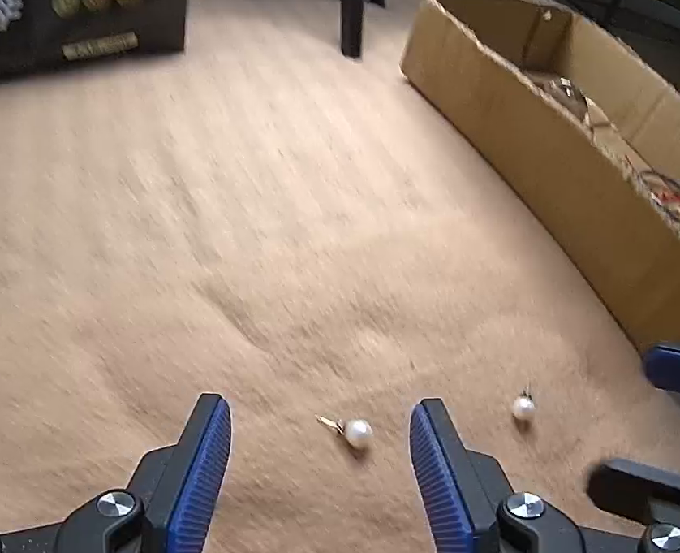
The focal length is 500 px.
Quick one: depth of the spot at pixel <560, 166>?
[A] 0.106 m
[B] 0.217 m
B
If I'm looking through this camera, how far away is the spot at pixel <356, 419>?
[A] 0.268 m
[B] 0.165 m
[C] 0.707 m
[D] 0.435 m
B
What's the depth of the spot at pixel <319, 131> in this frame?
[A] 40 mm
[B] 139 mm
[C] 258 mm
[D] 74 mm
C
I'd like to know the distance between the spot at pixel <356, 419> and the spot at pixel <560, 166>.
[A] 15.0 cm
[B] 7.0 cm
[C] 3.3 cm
A
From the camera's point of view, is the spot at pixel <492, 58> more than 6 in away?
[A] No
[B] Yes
B
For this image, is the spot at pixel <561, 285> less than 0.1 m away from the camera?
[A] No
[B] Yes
A
